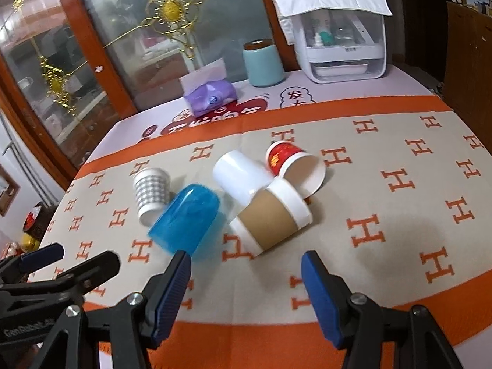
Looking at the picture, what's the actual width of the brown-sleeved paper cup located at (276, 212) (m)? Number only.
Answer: 0.083
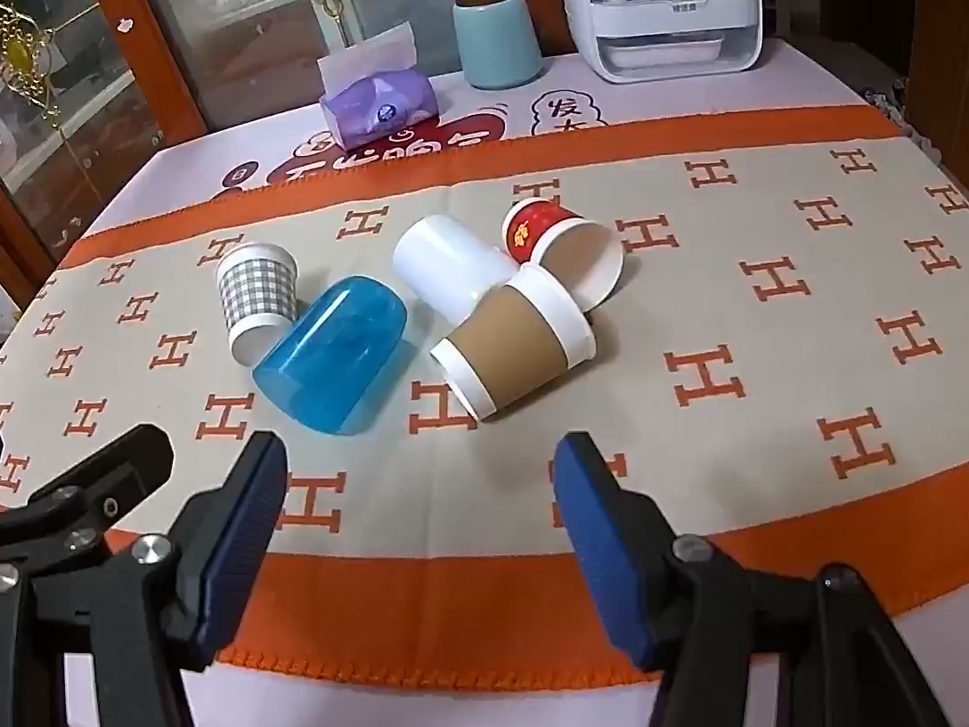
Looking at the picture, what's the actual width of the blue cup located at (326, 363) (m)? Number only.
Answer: 0.065
